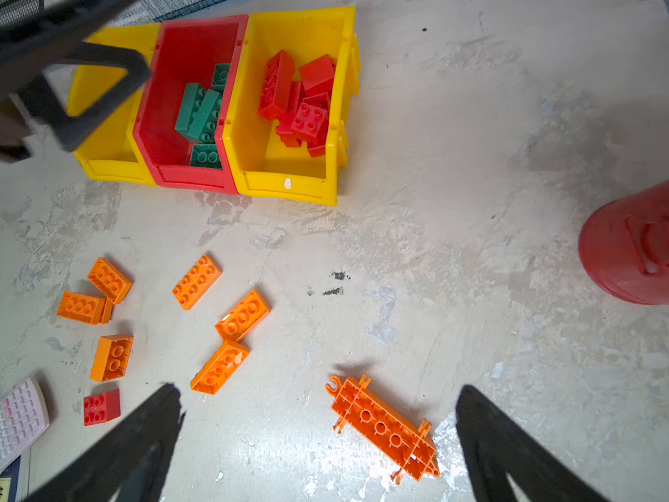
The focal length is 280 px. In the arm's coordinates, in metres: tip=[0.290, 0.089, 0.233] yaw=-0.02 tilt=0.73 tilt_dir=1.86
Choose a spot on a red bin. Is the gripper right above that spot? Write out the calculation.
Red bin: at (190, 183)
Where the gripper would land: (369, 346)
Error right in the picture ≈ -0.208 m
Error up in the picture ≈ 0.181 m
Picture right, in the arm's axes = (cos(yaw), sin(yaw)) = (cos(-0.02), sin(-0.02)) = (1.000, -0.020)
Picture up, in the arm's axes = (-sin(yaw), cos(yaw)) = (0.020, 1.000)
Move = error right * picture right + error up * picture up = -0.208 * (1.000, -0.020) + 0.181 * (0.020, 1.000) = (-0.204, 0.185) m
Goal = tip + move = (0.290, 0.089) + (-0.204, 0.185) = (0.086, 0.274) m
Length of the move = sqrt((-0.204)^2 + 0.185^2) = 0.275 m
Lined up (within 0.02 m)? 0.275 >= 0.02, so no
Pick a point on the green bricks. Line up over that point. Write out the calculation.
Green bricks: at (199, 113)
Where the gripper would land: (369, 346)
Error right in the picture ≈ -0.198 m
Error up in the picture ≈ 0.267 m
Picture right, in the arm's axes = (cos(yaw), sin(yaw)) = (cos(-0.02), sin(-0.02)) = (1.000, -0.020)
Picture up, in the arm's axes = (-sin(yaw), cos(yaw)) = (0.020, 1.000)
Move = error right * picture right + error up * picture up = -0.198 * (1.000, -0.020) + 0.267 * (0.020, 1.000) = (-0.193, 0.271) m
Goal = tip + move = (0.290, 0.089) + (-0.193, 0.271) = (0.097, 0.360) m
Length of the move = sqrt((-0.193)^2 + 0.271^2) = 0.333 m
Lined up already (within 0.02 m)? 0.333 >= 0.02, so no
